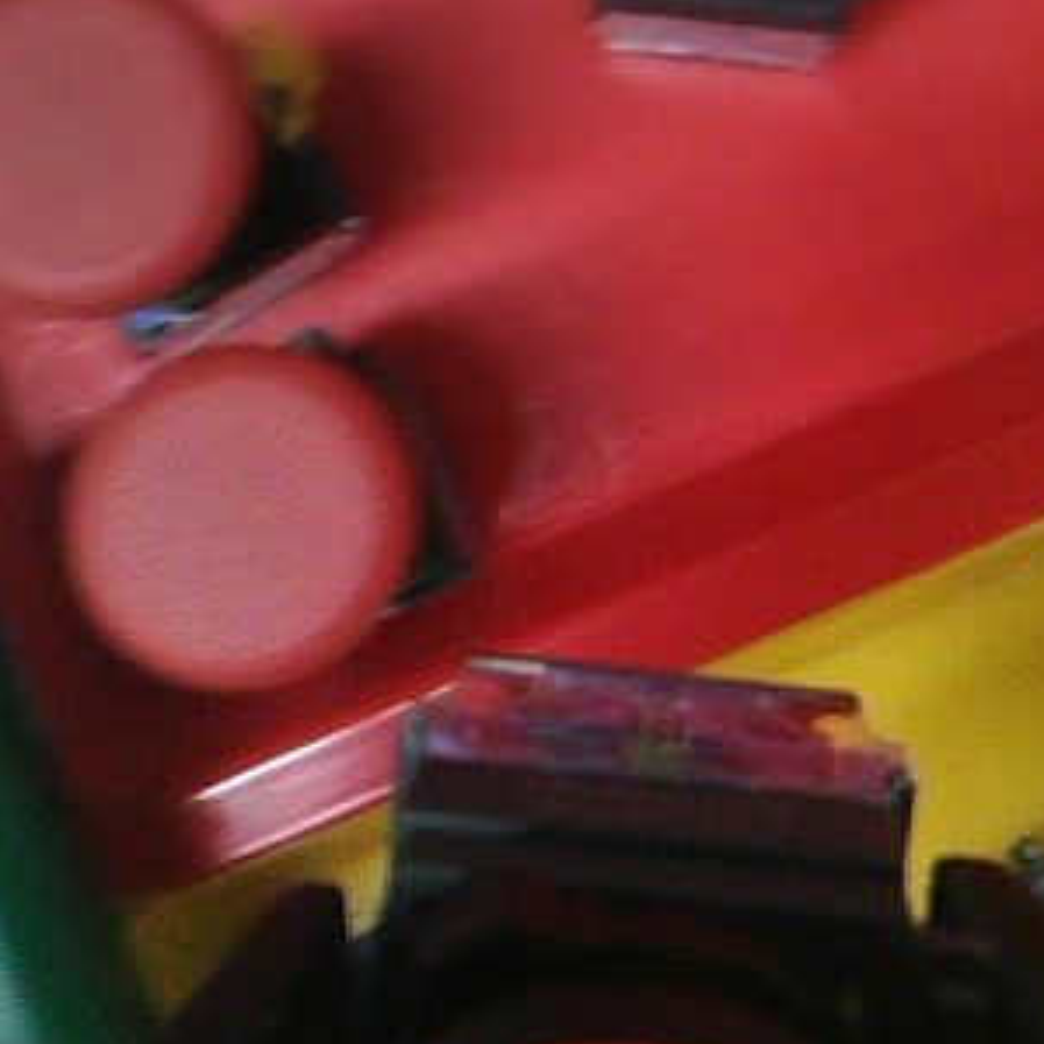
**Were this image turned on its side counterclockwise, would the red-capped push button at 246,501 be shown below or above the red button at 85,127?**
Above

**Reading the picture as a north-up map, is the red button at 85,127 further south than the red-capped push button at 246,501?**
No

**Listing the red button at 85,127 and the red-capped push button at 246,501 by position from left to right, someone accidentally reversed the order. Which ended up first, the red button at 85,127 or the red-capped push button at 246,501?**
The red-capped push button

